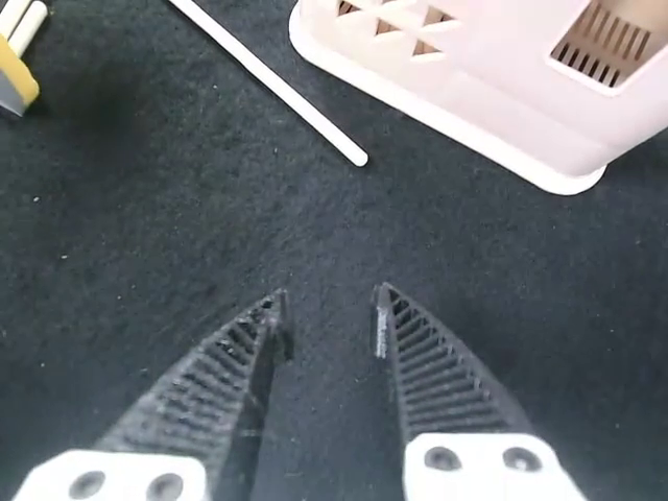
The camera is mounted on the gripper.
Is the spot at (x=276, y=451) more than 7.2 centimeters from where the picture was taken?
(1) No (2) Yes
2
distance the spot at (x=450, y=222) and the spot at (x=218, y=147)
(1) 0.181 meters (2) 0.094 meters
2
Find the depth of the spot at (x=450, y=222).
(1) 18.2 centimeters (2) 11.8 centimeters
1
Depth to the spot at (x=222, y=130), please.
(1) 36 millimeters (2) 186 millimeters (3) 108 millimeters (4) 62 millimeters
2
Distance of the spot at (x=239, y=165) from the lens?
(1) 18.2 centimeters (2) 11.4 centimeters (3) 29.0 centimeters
1
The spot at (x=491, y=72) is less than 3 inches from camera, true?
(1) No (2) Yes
1
